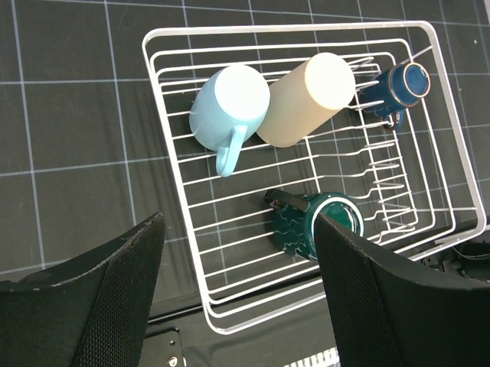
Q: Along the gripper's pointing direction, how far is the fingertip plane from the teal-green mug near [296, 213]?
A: 117 millimeters
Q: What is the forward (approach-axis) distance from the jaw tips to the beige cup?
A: 182 millimeters
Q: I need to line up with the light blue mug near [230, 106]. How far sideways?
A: left: 10 millimeters
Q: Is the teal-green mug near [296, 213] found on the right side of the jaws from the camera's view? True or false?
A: true
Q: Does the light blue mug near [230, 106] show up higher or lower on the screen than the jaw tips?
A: higher
